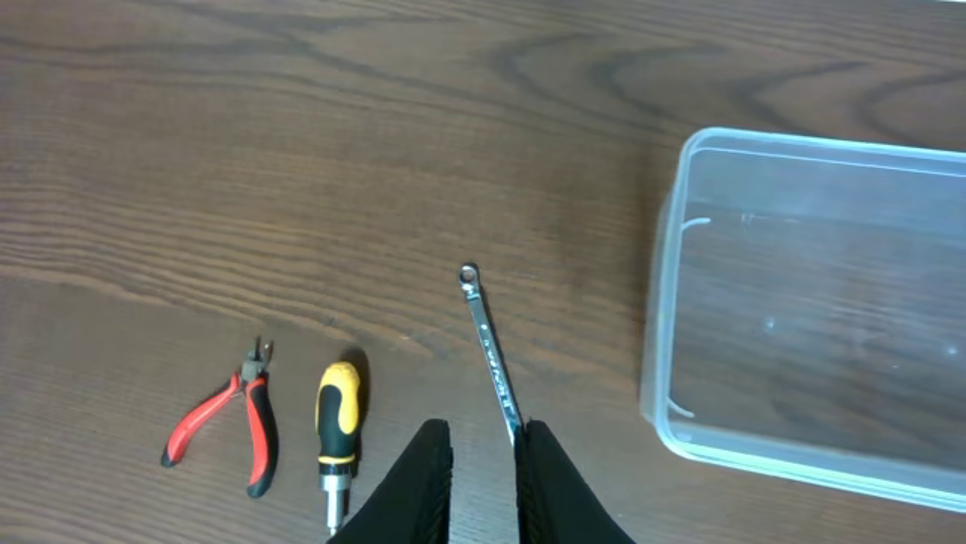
[INFO] the container at 803,383 horizontal side vs hand: Right.
[INFO] lateral gap to the silver wrench at 468,272: Left by 14 mm.
[INFO] the yellow-and-black screwdriver at 337,402 fingertip range: 266 mm.
